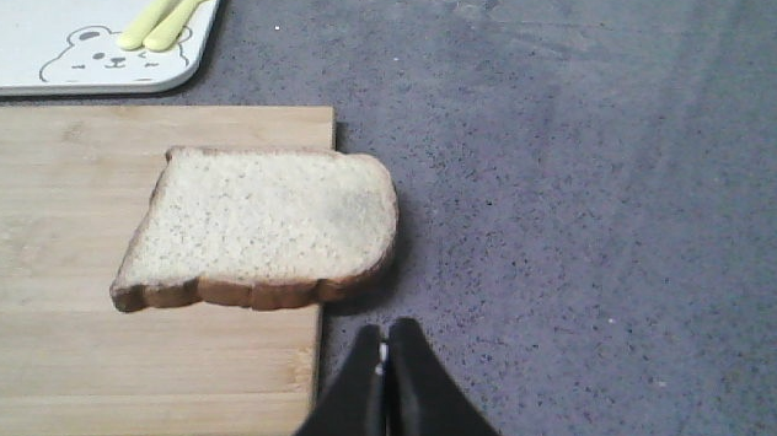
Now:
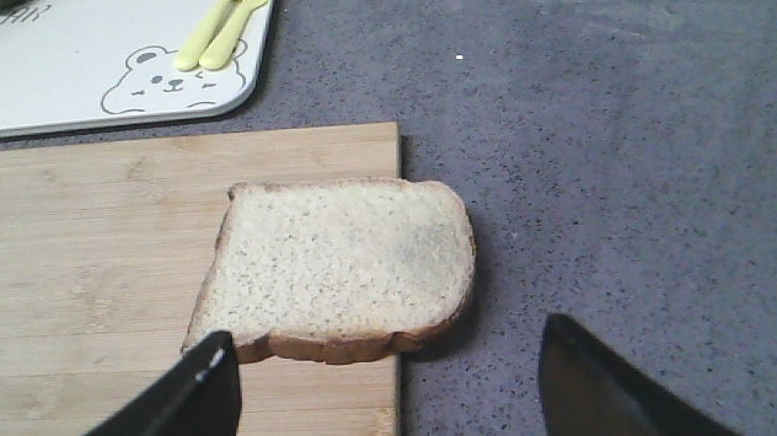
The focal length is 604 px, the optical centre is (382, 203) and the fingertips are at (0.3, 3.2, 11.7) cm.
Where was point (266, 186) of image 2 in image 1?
[203, 149]
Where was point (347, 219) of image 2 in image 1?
[280, 182]
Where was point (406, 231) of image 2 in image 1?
[335, 195]
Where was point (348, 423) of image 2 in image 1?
[269, 360]
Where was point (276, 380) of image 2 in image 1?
[202, 323]
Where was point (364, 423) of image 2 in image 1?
[285, 360]
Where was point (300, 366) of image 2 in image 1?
[227, 312]
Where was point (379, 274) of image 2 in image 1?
[308, 230]
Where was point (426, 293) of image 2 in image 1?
[350, 247]
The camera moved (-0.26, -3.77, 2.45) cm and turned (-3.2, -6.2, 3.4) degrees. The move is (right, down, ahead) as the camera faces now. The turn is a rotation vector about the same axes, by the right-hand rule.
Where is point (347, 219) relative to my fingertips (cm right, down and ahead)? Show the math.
Match in image 1: (280, 182)
Lens distortion: small
With the camera's turn undone = (280, 182) rotated by (3.2, 6.2, -3.4) degrees = (344, 153)
Shift in y = 153 - 219 = -66 px
Pixels from centre = 153 - 203 = -50 px
Depth = (focal length * move down - pixels from centre * move ahead) / shift = (604 * (-3.77) - (-50) * 2.45) / (-66) = (-2277.08 - (-122.5)) / (-66) = -2154.58 / (-66) = 32.6 cm
Right of the camera = (x - centre x) * depth / focal length = (347 - 382) * 32.6 / 604 = -1.9 cm
Down from the camera = (y - centre y) * depth / focal length = (219 - 203) * 32.6 / 604 = 0.9 cm
Offset = (right, down, depth) - fingertips = (-1.9, 0.9, 32.6) - (0.3, 3.2, 11.7) = (-2.2, -2.3, 20.9) cm
Between the fingers? no
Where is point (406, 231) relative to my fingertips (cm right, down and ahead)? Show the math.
Match in image 1: (335, 195)
Lens distortion: small
With the camera's turn undone = (335, 195) rotated by (3.2, 6.2, -3.4) degrees = (399, 162)
Shift in y = 162 - 231 = -69 px
Pixels from centre = 162 - 203 = -41 px
Depth = (focal length * move down - pixels from centre * move ahead) / shift = (604 * (-3.77) - (-41) * 2.45) / (-69) = (-2277.08 - (-100.45)) / (-69) = -2176.63 / (-69) = 31.5 cm
Right of the camera = (x - centre x) * depth / focal length = (406 - 382) * 31.5 / 604 = 1.3 cm
Down from the camera = (y - centre y) * depth / focal length = (231 - 203) * 31.5 / 604 = 1.5 cm
Offset = (right, down, depth) - fingertips = (1.3, 1.5, 31.5) - (0.3, 3.2, 11.7) = (1.0, -1.7, 19.8) cm
Between the fingers? no
